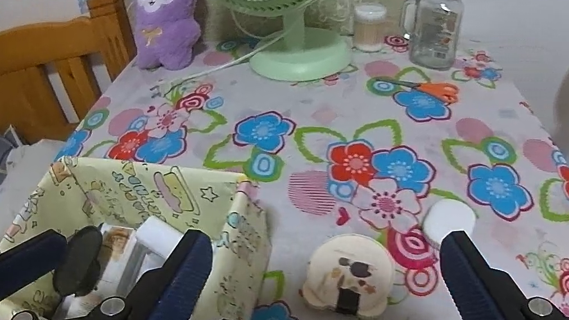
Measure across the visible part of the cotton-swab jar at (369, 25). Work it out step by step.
True size ~ 8.7 cm
Edges: (368, 52), (370, 3)
Size in the image = sqrt((370 - 368)**2 + (52 - 3)**2) = 49 px
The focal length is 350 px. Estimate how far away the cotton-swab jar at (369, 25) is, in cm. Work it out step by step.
Depth = focal length * true size / size in the image = 350 * 8.7 / 49 = 62.1 cm
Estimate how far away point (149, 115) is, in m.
0.469
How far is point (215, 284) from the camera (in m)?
0.177
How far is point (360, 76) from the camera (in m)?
0.527
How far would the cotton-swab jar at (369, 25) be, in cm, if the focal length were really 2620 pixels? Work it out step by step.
Depth = focal length * true size / size in the image = 2620 * 8.7 / 49 = 465.2 cm
